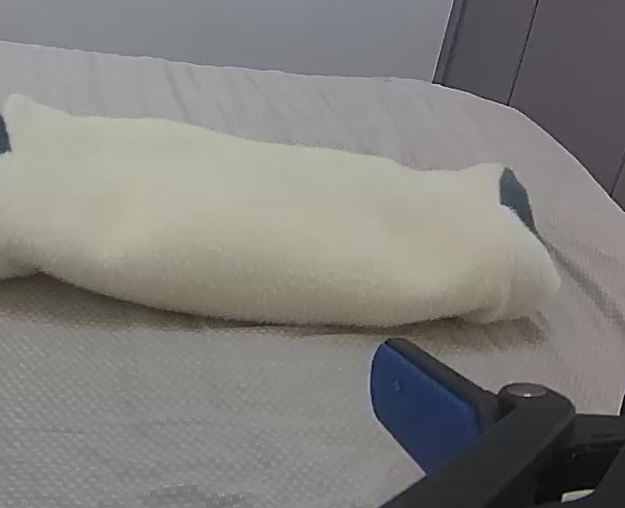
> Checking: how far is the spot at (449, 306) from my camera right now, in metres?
about 0.541 m
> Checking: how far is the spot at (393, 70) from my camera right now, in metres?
about 1.882 m
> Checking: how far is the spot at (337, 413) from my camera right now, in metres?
about 0.460 m
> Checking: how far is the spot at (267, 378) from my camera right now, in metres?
about 0.470 m
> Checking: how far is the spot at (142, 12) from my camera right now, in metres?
about 1.594 m
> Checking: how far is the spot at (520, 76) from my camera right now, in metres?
about 1.747 m
